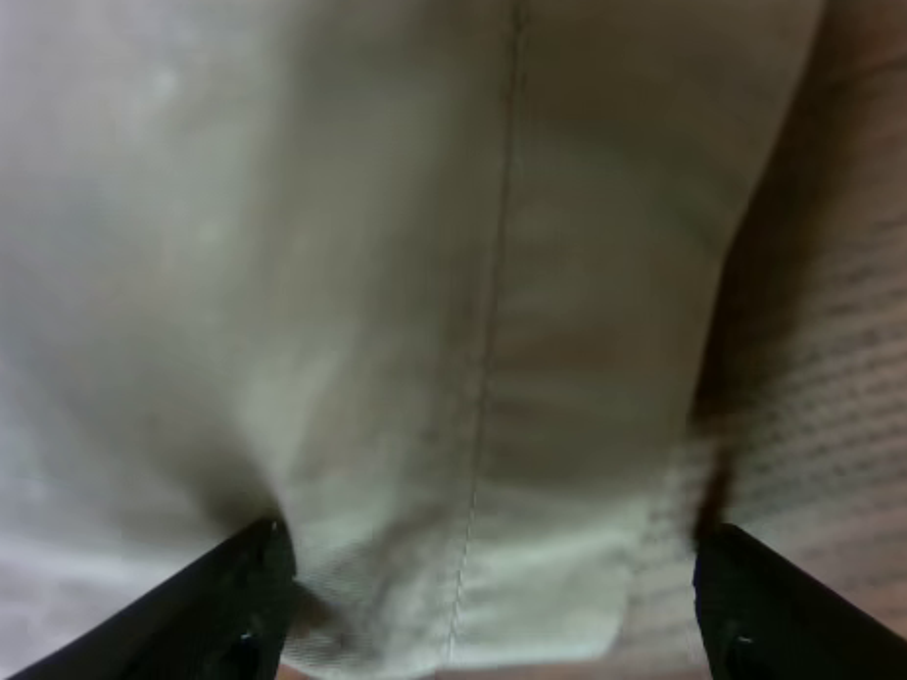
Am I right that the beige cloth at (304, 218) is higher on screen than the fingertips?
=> yes
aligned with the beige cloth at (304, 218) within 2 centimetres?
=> no
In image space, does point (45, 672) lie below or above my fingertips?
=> below
